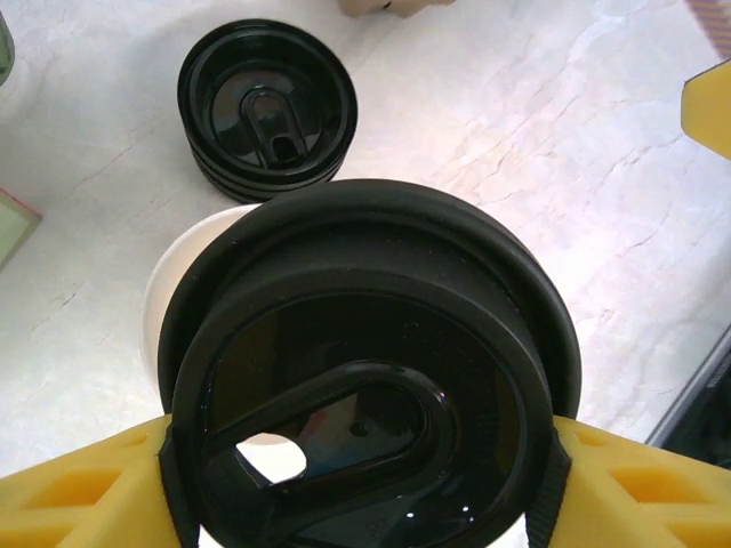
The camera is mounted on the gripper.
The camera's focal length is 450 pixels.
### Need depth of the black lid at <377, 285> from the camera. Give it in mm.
Depth: 73 millimeters.

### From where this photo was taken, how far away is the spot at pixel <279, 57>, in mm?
236 millimeters or so.

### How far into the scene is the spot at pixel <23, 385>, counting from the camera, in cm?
22.5 centimeters, roughly.

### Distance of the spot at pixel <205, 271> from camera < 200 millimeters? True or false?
True.

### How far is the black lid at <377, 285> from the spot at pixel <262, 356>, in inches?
Best guess: 1.0 inches.

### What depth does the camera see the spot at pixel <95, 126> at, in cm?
25.2 centimeters, roughly.

